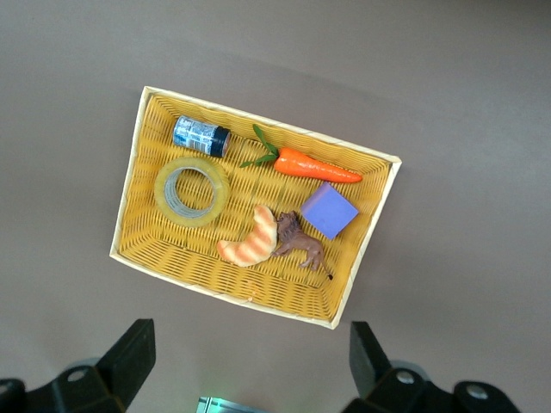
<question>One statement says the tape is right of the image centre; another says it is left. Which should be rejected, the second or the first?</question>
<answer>the first</answer>
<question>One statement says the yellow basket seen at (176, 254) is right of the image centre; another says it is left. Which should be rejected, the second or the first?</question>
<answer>the first</answer>
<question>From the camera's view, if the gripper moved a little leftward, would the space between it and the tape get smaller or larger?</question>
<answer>smaller</answer>
